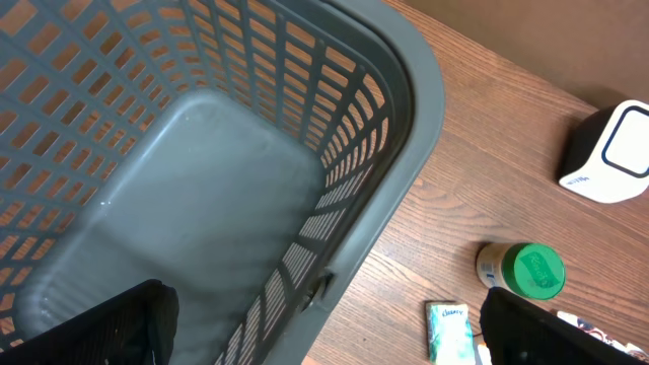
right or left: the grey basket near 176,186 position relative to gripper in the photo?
left

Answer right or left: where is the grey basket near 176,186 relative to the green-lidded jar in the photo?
left

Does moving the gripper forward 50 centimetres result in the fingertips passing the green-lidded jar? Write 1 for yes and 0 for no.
1

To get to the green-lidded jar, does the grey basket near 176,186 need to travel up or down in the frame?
down

